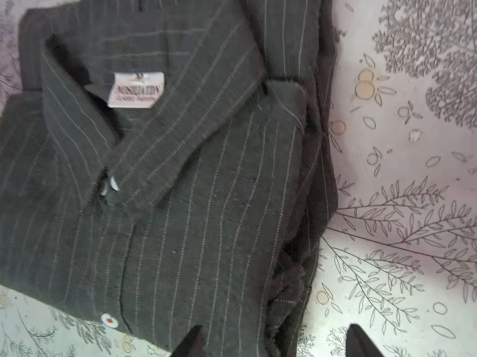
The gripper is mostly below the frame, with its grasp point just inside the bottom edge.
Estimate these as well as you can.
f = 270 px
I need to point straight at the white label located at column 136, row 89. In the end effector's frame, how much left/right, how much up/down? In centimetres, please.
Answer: Left: 8.4 centimetres / up: 6.7 centimetres.
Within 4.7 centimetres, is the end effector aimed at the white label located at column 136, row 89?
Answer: Nope.
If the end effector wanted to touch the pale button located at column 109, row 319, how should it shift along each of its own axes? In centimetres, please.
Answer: Left: 10.3 centimetres / down: 5.5 centimetres / forward: 5.4 centimetres.
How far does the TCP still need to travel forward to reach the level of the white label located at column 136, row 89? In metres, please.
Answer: About 0.111 metres.
